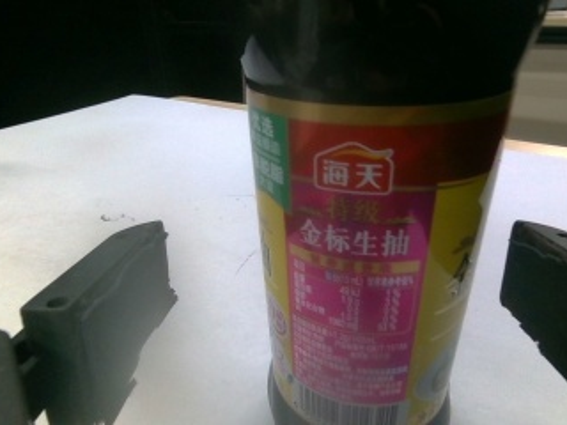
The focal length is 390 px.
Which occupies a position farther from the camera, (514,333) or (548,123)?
(548,123)

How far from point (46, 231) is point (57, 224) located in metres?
0.011

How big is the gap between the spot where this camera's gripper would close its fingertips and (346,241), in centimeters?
2.8

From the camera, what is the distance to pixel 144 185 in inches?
14.27

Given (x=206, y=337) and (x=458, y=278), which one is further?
(x=206, y=337)

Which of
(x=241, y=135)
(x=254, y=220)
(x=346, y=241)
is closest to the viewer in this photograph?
(x=346, y=241)

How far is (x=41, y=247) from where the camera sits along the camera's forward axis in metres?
0.277

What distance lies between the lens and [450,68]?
0.066m

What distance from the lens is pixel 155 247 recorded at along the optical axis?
0.082m

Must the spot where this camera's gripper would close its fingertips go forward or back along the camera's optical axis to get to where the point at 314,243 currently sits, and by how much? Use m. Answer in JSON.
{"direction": "back", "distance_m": 0.024}

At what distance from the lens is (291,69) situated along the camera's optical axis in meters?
0.072

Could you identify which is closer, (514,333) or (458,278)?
(458,278)

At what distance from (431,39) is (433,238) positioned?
1.59 inches

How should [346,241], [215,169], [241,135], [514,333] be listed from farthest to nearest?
[241,135], [215,169], [514,333], [346,241]

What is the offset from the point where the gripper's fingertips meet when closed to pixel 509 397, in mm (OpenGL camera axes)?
(82, -69, -45)

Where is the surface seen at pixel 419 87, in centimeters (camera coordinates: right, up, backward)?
(2.4, 2.2, -6.7)

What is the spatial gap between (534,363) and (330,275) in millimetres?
142

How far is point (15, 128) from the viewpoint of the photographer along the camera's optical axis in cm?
55.7

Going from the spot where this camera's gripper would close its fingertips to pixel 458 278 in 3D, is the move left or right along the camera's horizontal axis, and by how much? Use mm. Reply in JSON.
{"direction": "right", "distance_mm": 30}

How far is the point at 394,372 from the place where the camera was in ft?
0.335

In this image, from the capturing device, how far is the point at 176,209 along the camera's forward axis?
31.5cm

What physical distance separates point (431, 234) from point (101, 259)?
67 mm

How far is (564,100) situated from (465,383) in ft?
4.765

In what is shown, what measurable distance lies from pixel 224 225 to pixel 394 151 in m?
0.228

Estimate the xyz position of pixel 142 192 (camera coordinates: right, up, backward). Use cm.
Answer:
(-12.5, 1.8, -34.7)

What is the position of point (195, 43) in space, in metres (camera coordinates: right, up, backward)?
(-0.326, 0.632, -1.446)

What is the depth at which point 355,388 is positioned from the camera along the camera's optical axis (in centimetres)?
10.6
